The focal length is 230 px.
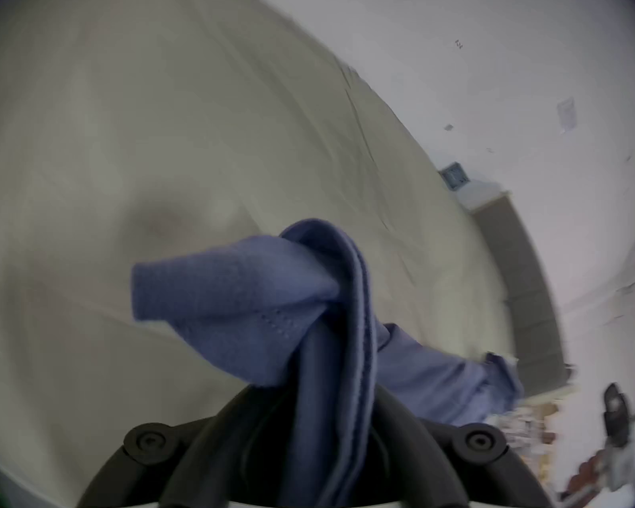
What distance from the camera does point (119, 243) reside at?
9.8 centimetres

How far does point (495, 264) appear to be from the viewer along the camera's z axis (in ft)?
3.27

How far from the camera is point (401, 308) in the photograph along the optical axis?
10.89 inches

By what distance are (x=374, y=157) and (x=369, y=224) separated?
214 millimetres

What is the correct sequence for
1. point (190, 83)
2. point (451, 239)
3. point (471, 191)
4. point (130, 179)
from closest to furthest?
1. point (130, 179)
2. point (190, 83)
3. point (451, 239)
4. point (471, 191)

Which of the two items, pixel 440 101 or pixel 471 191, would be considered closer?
pixel 440 101

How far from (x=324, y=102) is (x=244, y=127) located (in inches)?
10.03

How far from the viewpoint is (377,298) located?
244 millimetres

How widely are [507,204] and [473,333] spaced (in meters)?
1.06

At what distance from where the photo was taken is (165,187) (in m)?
0.13

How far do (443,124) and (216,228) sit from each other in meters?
1.21

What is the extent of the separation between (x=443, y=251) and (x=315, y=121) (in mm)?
460

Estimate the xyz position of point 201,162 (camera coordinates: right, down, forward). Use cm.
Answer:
(-9.0, -7.1, 15.2)

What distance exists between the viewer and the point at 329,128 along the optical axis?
329 mm

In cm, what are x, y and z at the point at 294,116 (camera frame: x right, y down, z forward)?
(-3.0, -18.9, 27.3)

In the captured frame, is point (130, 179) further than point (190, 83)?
No

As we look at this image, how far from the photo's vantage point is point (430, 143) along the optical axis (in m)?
1.00

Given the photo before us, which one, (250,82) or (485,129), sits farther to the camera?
(485,129)

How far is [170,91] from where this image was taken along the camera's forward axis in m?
0.14

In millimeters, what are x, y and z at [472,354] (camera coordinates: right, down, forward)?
(408, 265, 466)

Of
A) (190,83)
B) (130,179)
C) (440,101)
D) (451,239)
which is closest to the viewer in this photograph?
(130,179)

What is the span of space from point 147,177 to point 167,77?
0.405ft

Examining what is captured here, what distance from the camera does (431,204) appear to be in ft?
2.18
